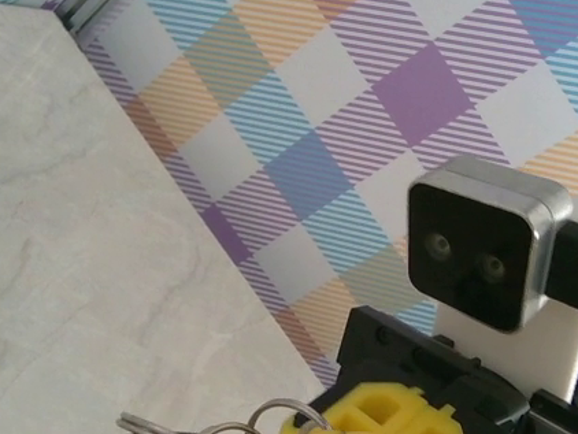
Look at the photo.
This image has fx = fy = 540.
Prompt: Work out whether the surface at (421, 425) or the surface at (85, 422) is the more distant one. Reply in plain English.
Response: That would be the surface at (85, 422).

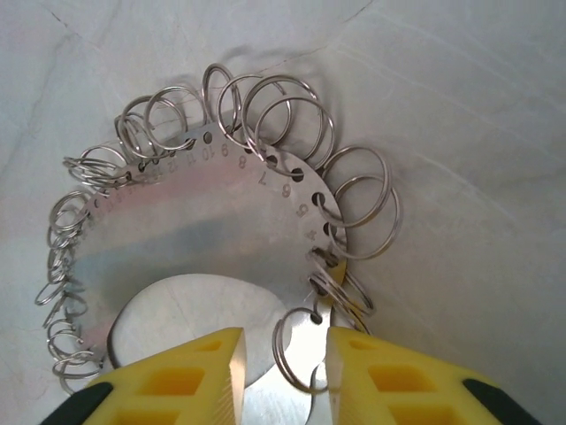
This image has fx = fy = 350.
Prompt: Work out whether the surface at (66, 245) or the surface at (509, 289) is the more distant one. Reply in plain English.
Response: That would be the surface at (66, 245).

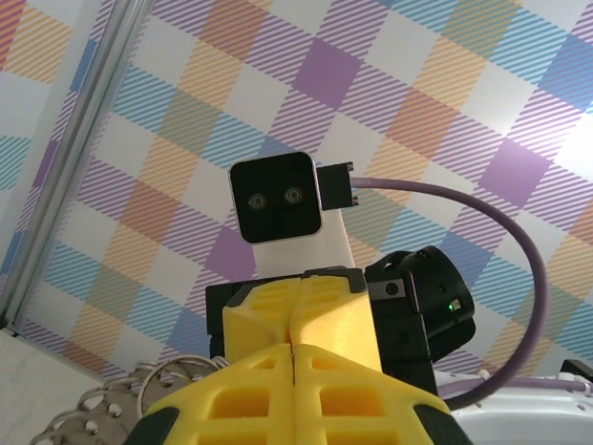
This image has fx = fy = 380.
Prompt: Work out whether the surface at (222, 105) or the surface at (266, 404) is the more distant one. Reply in plain English.
Response: That would be the surface at (222, 105).

